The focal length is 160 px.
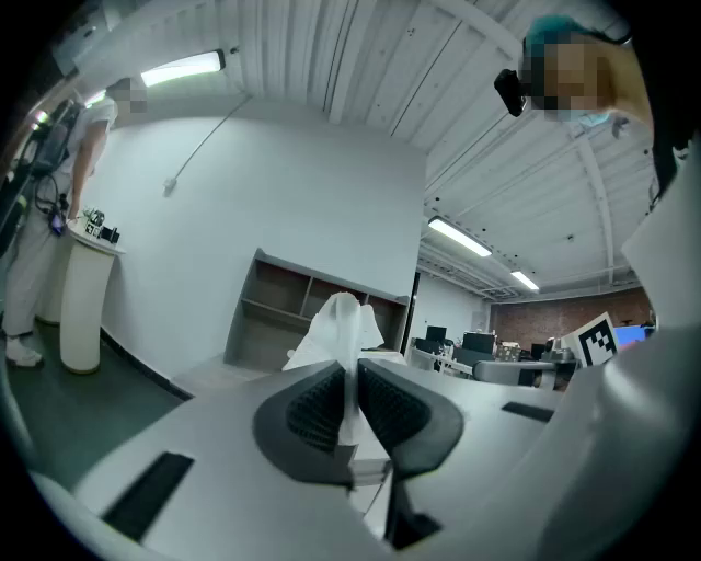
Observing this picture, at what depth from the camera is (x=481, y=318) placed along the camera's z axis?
14.269 feet

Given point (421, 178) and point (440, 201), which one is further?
point (440, 201)

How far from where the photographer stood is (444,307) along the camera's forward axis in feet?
13.310

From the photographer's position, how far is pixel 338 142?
113.6 centimetres

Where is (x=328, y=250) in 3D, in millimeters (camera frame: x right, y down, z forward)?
(-140, -184, 993)

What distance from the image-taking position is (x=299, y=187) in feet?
3.283

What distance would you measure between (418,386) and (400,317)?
955 millimetres

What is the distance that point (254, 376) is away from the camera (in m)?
0.631

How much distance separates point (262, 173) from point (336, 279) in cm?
91.5

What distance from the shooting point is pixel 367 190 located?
1.127 metres

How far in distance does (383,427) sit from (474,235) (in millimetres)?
3070

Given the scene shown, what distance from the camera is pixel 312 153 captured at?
3.482 feet

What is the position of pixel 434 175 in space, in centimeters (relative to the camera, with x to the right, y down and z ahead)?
(95.8, -120.6, 160.0)

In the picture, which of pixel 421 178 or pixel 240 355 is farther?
pixel 421 178

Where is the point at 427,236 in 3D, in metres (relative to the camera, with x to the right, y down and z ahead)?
(1.462, -0.847, 2.929)

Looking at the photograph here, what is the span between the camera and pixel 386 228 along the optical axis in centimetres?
112.0

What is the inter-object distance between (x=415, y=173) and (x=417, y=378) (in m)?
1.679

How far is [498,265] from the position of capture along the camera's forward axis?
2798mm

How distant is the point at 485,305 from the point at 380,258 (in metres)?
5.445

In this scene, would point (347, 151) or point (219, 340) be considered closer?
point (219, 340)

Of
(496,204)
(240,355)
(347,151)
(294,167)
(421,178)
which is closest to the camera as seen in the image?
(240,355)

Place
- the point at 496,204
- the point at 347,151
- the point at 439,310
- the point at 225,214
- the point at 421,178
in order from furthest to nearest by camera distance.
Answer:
the point at 439,310
the point at 496,204
the point at 421,178
the point at 347,151
the point at 225,214

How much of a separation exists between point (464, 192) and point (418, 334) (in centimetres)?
323.8
